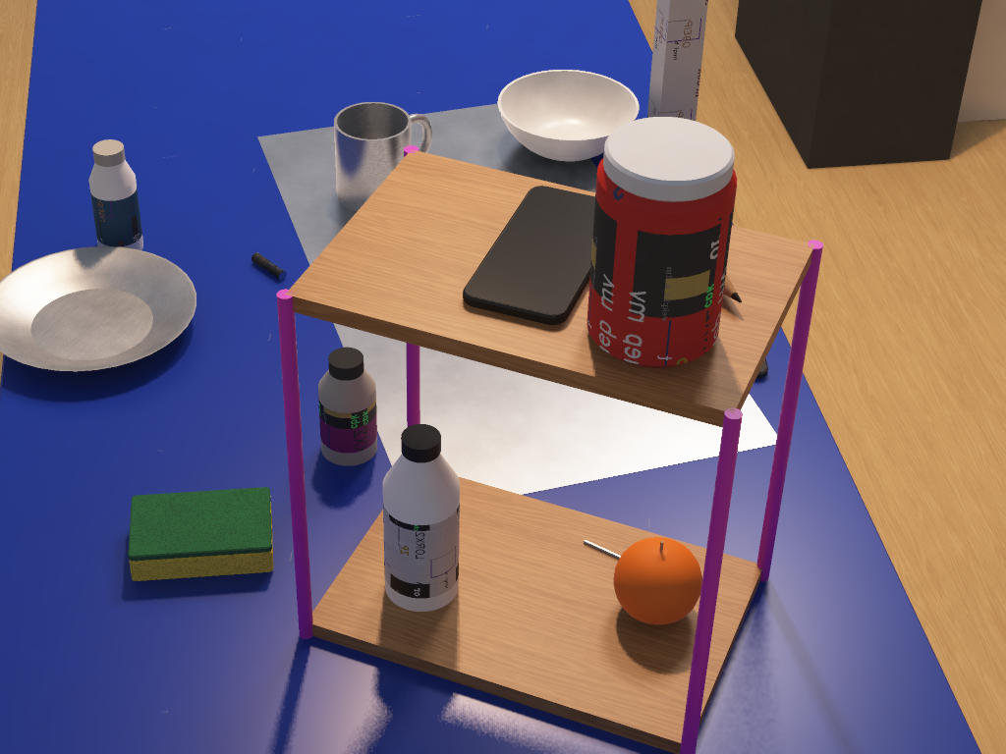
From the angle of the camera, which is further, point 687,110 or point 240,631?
point 687,110

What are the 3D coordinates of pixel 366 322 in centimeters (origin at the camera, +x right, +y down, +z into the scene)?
(-9.1, -3.6, 119.0)

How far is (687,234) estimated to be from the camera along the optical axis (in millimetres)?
1081

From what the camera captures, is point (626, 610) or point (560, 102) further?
point (560, 102)

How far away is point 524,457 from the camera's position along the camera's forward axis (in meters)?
1.582

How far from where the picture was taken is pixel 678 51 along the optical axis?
1932 millimetres

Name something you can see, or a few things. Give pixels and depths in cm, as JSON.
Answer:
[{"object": "plate", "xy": [92, 308], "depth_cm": 173.3}, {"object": "bowl", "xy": [566, 112], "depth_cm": 203.6}]

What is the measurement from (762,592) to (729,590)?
0.035 m

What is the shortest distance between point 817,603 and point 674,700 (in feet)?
0.571

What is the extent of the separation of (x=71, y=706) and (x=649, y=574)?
44.9 cm

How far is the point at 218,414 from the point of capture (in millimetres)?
1618

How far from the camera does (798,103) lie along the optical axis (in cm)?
351.0

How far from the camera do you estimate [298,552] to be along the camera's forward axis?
134.6 centimetres

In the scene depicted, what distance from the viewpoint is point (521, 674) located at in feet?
4.470

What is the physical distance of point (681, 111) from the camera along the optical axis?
198.1cm

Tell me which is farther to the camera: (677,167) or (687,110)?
(687,110)

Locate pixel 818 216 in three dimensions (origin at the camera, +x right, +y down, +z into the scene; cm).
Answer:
(59.4, -30.2, 335.9)

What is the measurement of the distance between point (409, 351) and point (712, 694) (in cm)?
36.9
